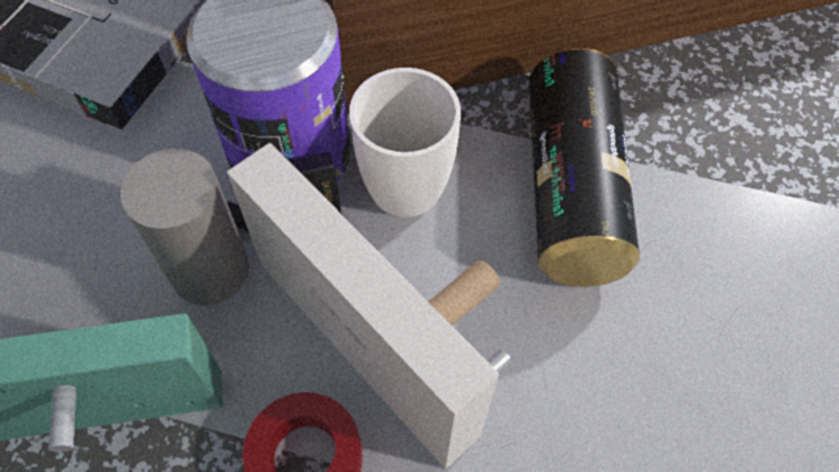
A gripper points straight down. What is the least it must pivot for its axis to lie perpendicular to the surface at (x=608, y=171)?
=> ~21°.
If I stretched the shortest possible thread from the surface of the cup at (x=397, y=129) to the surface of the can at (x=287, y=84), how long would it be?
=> ~0.9 centimeters.
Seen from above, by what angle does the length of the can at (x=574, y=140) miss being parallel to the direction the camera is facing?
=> ~1°.
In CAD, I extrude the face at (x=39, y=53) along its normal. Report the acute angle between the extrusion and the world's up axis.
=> ~0°.
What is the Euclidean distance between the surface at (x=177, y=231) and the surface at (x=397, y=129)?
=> ~15.2 centimeters.
